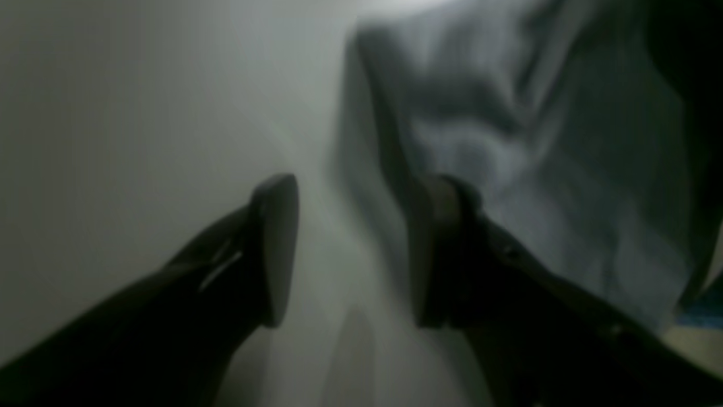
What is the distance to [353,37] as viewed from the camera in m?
0.169

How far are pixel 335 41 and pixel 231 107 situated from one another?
0.058 meters

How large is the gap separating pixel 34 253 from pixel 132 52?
0.080 metres

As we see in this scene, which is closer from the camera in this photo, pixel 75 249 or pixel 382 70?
pixel 75 249

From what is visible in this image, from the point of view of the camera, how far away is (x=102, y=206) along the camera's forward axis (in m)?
0.126

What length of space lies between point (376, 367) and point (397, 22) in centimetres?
15.8

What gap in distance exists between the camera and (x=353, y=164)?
15.8 cm

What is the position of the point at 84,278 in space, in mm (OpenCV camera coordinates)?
(-94, 26, 121)

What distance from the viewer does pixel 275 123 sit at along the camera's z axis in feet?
0.497

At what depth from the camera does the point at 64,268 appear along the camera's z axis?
0.391ft

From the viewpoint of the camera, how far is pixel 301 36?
163 millimetres

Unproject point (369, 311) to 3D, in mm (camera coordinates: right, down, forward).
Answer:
(4, 46, 153)

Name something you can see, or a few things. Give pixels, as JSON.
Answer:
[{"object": "T-shirt", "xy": [528, 140]}]

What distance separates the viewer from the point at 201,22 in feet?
0.489

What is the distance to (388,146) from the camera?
165mm

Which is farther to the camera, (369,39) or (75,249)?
(369,39)

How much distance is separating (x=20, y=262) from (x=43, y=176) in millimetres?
30
